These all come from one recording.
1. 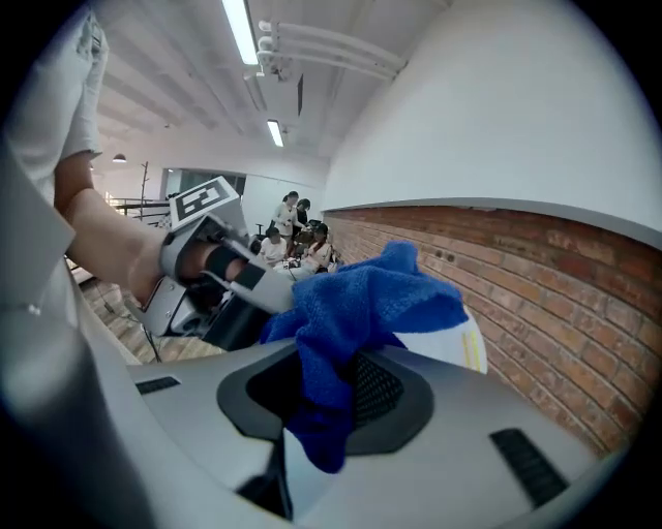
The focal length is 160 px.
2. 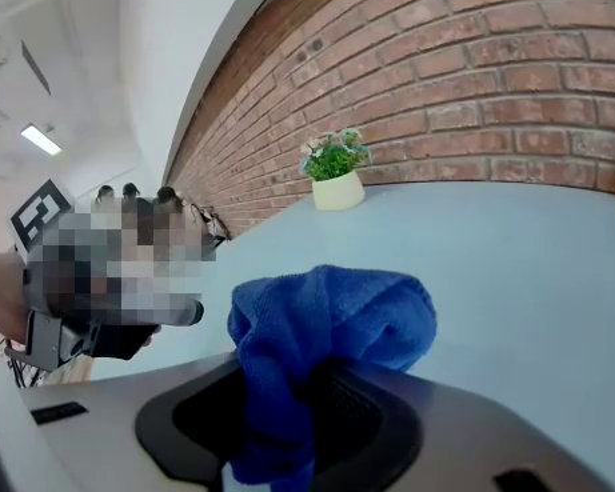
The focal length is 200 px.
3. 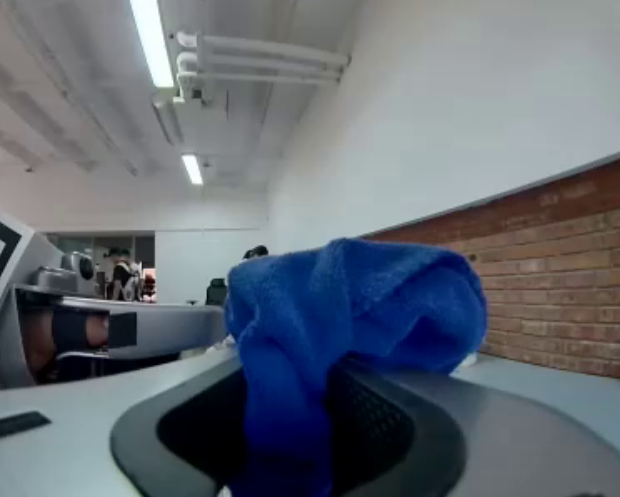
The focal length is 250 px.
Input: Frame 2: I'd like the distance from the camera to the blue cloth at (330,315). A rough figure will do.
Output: That's 92 millimeters.
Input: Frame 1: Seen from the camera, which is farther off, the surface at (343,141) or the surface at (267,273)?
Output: The surface at (343,141) is more distant.
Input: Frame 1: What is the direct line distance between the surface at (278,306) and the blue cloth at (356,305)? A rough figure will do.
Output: They're about 57 millimeters apart.
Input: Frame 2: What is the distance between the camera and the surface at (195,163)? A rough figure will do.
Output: 1584 millimeters.
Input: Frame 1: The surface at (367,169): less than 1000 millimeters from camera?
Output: no
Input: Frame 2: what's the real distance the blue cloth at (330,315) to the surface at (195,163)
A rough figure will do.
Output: Roughly 1959 millimeters.
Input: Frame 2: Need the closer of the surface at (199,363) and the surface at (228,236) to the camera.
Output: The surface at (199,363) is closer to the camera.
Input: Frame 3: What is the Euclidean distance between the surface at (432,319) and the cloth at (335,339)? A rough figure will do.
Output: It comes to 40 millimeters.
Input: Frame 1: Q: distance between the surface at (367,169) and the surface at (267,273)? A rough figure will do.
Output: Straight line: 1568 millimeters.
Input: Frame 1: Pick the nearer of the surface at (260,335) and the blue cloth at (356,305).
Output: The closer one is the blue cloth at (356,305).
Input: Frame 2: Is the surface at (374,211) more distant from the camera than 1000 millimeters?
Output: no
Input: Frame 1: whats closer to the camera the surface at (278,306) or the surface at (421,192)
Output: the surface at (278,306)
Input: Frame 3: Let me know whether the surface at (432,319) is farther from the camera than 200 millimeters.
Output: no
